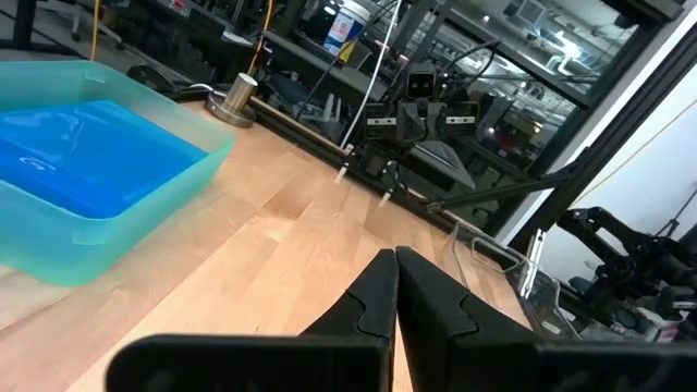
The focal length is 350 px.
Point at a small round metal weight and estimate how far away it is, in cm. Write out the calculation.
Location: (229, 108)
Edge pixels: (208, 99), (247, 100)
Span in pixels = sqrt((247 - 208)**2 + (100 - 99)**2) = 39 px
Real span ~ 7.3 cm
Depth = focal length * real span / span in pixels = 350 * 7.3 / 39 = 65.5 cm
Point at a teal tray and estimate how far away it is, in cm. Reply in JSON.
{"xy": [63, 246], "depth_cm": 22.8}
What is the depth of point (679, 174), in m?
3.180
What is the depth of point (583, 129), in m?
3.379
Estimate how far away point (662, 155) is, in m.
3.155
